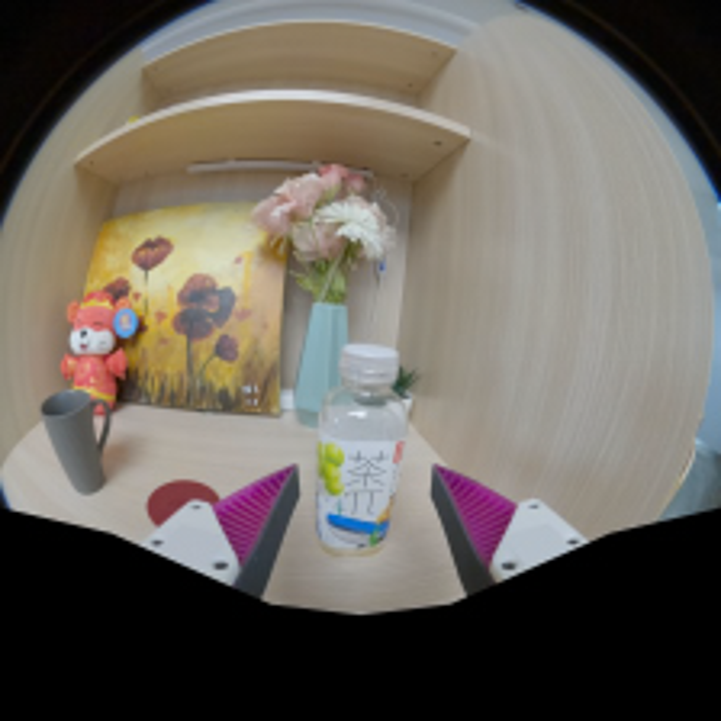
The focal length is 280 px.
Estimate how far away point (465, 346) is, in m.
0.355
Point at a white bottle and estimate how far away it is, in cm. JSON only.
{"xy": [362, 423], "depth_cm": 17.6}
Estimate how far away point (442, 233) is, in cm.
41.4
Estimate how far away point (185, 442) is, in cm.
33.9
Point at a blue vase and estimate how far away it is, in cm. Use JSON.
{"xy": [326, 333], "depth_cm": 41.7}
